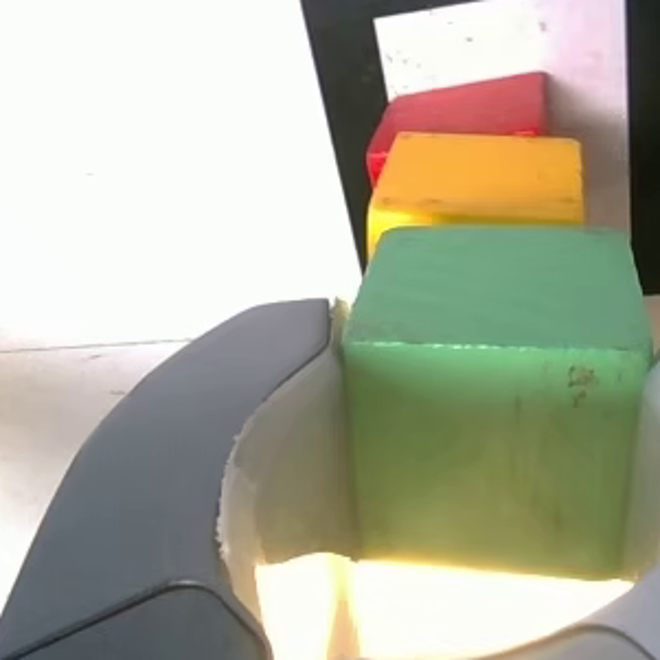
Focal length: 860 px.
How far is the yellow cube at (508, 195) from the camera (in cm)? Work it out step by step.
Physical span ≈ 4.0 cm
Edges: (373, 195), (582, 195)
Apparent span = 582 − 373 = 209 px
Depth = focal length × physical span ÷ apparent span = 860 × 4.0 ÷ 209 = 16.5 cm
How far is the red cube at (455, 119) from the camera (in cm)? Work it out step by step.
Physical span ≈ 4.4 cm
Edges: (369, 145), (544, 94)
Apparent span = √((544 − 369)² + (145 − 94)²) = 182 px
Depth = focal length × physical span ÷ apparent span = 860 × 4.4 ÷ 182 = 20.8 cm
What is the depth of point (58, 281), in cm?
28.8
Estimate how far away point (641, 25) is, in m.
0.207
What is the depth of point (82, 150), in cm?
25.7
